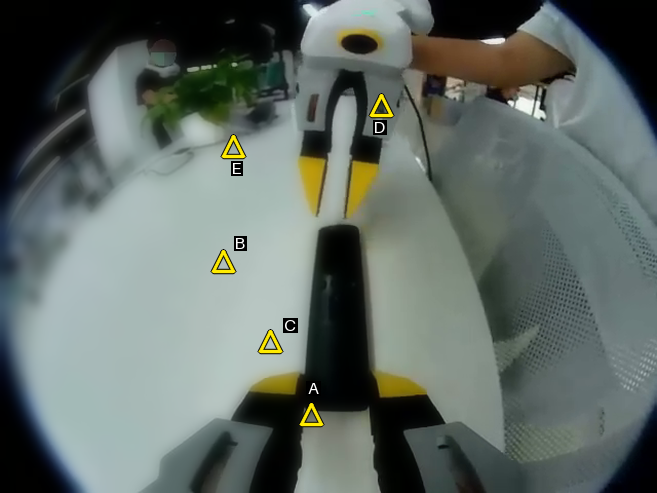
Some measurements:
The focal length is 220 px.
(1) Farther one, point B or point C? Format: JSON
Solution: {"value": "point B"}
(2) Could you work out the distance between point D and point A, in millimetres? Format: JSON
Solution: {"value_mm": 226}
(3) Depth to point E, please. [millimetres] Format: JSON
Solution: {"value_mm": 458}
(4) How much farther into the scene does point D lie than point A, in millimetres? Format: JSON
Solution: {"value_mm": 29}
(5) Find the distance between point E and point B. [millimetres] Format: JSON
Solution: {"value_mm": 437}
